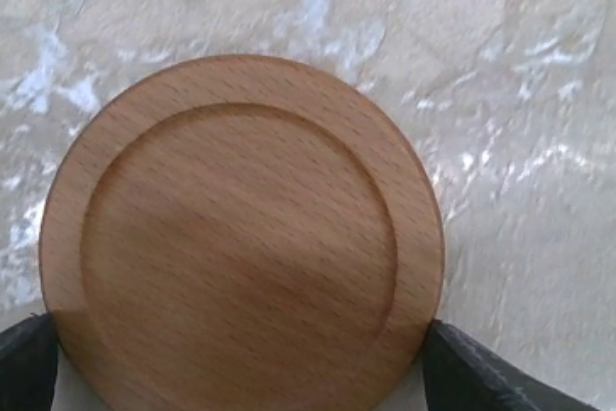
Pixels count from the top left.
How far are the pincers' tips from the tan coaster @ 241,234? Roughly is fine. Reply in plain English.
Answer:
22 mm in a straight line.
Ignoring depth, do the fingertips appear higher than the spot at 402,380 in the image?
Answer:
Yes.
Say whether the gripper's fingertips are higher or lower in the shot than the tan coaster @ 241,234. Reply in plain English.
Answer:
In the shot, the gripper's fingertips appear lower than the tan coaster @ 241,234.
